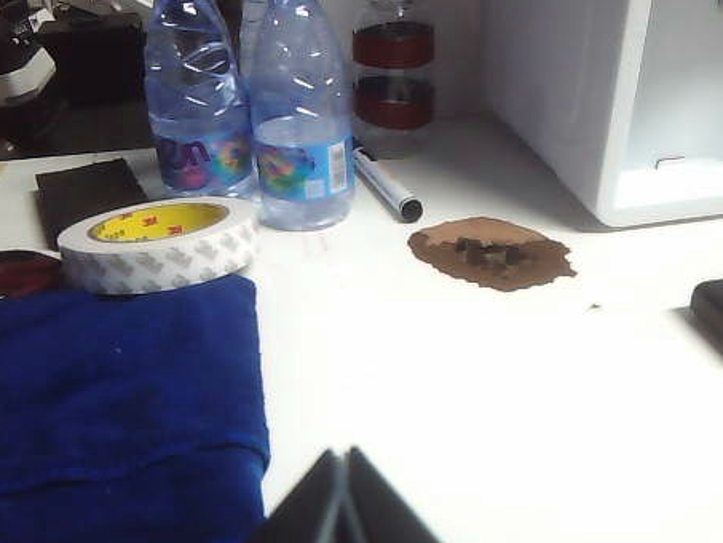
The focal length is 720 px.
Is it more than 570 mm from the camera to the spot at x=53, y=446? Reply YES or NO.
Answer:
NO.
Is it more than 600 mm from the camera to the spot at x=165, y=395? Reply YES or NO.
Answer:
NO.
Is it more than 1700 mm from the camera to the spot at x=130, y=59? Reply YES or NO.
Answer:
YES.
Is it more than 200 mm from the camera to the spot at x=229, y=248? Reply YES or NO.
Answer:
YES.
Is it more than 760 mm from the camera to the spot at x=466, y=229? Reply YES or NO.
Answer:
NO.
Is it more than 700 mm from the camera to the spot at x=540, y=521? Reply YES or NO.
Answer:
NO.
